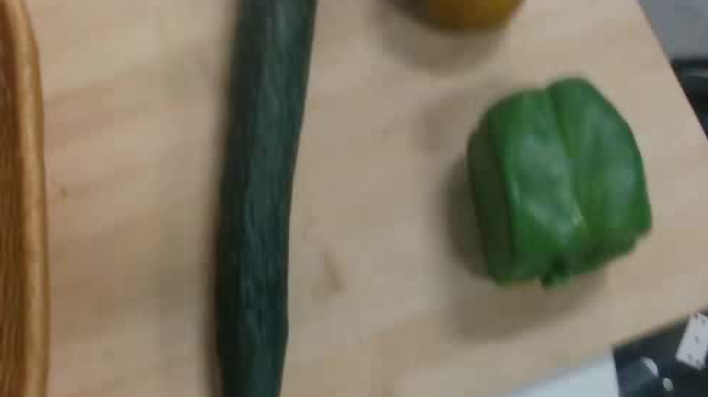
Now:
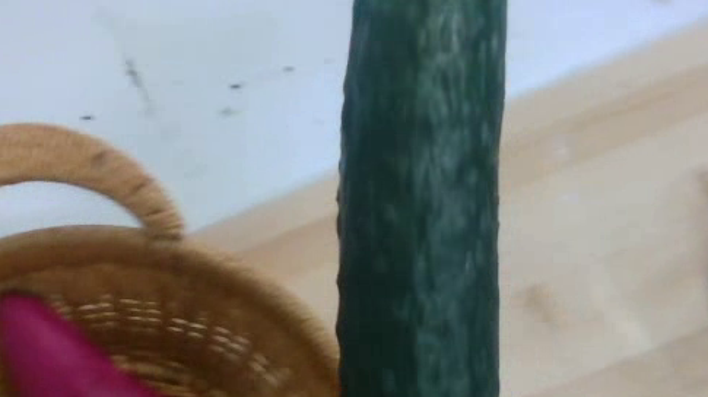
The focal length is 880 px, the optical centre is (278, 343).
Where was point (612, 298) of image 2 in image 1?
out of view
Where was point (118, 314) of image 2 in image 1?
out of view
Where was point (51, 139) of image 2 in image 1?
out of view
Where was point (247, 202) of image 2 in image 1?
out of view
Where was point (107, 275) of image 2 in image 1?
out of view
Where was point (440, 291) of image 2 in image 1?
out of view
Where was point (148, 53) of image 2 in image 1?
out of view
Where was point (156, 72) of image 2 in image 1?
out of view
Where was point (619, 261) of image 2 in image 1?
out of view
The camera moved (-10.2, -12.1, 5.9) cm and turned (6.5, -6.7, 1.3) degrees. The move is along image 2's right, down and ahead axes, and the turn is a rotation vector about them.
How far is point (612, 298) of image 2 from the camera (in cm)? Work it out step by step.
In image 1: out of view, so can't triangulate
Estimated depth ≈ 40.8 cm
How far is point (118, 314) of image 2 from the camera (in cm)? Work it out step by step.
In image 1: out of view, so can't triangulate
Estimated depth ≈ 40.8 cm
